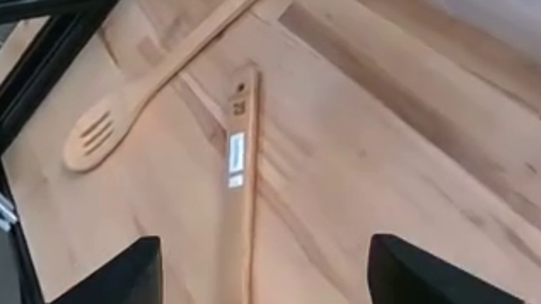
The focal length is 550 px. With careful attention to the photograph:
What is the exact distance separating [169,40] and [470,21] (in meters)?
0.276

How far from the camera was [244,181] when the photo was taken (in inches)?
15.08

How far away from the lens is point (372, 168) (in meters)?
0.341

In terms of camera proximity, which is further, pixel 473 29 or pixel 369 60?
pixel 369 60

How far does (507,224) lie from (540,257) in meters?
0.022

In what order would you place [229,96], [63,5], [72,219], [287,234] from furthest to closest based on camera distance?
[63,5]
[72,219]
[229,96]
[287,234]

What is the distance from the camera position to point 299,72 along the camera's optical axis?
1.324 ft

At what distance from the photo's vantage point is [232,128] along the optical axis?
0.409 m

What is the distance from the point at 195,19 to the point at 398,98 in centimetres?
22.8

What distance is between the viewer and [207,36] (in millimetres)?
474

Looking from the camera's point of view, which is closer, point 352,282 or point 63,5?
point 352,282

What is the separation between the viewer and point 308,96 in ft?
1.283

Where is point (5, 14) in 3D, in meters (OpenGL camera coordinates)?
(-0.271, 0.141, -0.543)

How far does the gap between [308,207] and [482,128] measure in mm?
112

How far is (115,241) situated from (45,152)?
0.176 metres

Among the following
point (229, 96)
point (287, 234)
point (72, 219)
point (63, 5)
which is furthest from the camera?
point (63, 5)

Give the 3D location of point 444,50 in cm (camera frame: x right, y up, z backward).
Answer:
(10.4, 6.1, -34.4)

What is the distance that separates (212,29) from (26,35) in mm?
355

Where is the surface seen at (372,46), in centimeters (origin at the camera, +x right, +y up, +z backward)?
(6.7, 7.0, -37.5)

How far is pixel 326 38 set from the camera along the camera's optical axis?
1.316ft

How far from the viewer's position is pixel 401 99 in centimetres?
34.8

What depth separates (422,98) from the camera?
1.113 ft

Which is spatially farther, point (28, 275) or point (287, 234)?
point (28, 275)
